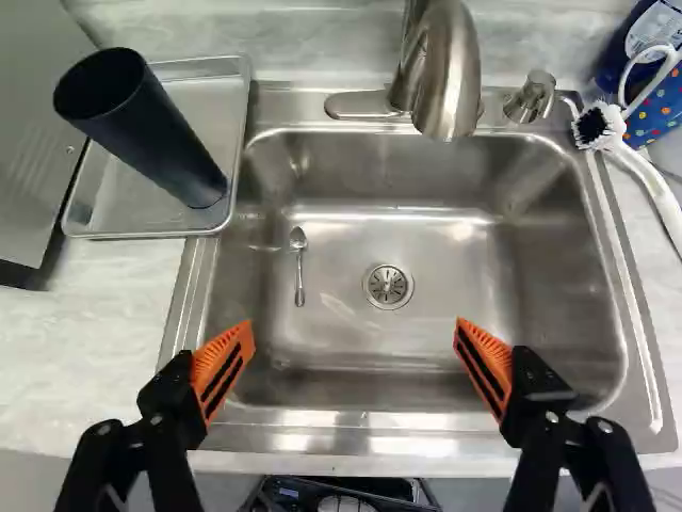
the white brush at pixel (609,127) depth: 35.5cm
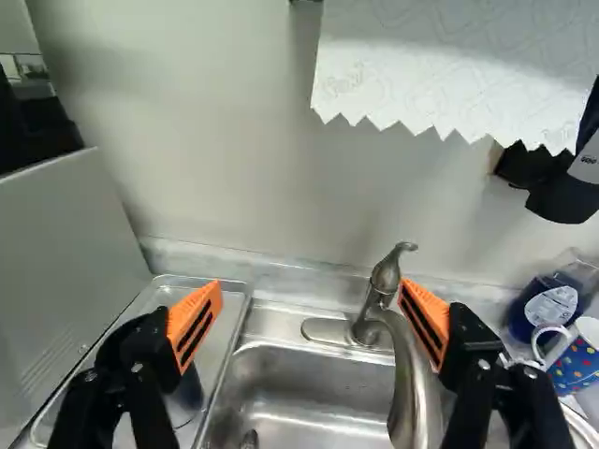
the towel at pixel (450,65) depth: 15.7cm
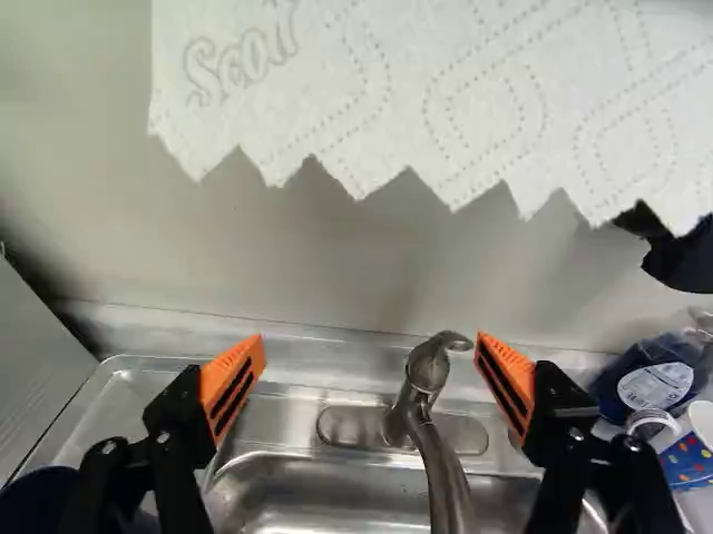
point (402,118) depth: 6.7cm
